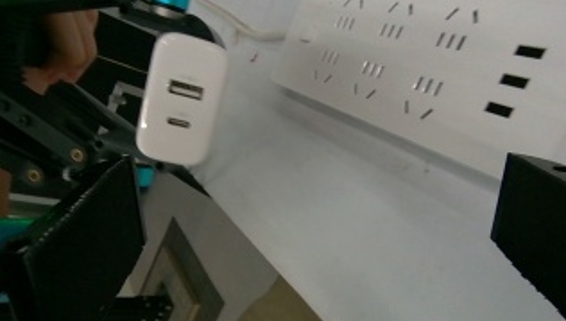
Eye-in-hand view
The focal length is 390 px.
Can you tell me whether the charger at column 181, row 110 or the spot at pixel column 559, row 212 is closer to the camera?
[a] the spot at pixel column 559, row 212
[b] the charger at column 181, row 110

[a] the spot at pixel column 559, row 212

Estimate how far the spot at pixel column 525, row 153 lies from the spot at pixel column 559, row 212 in the physical scene.
[a] 10 centimetres
[b] 5 centimetres

[a] 10 centimetres

How far does the spot at pixel column 142, row 289 lie from the point of view of this shot?
[a] 287 centimetres
[b] 204 centimetres

[b] 204 centimetres

From this vantage point, how far off is the spot at pixel column 525, row 153?
[a] 120 centimetres
[b] 62 centimetres
[c] 32 centimetres
[d] 17 centimetres

[d] 17 centimetres

Can you tell how far the spot at pixel column 188, row 92 is from the camera?
[a] 32 centimetres
[b] 15 centimetres

[b] 15 centimetres

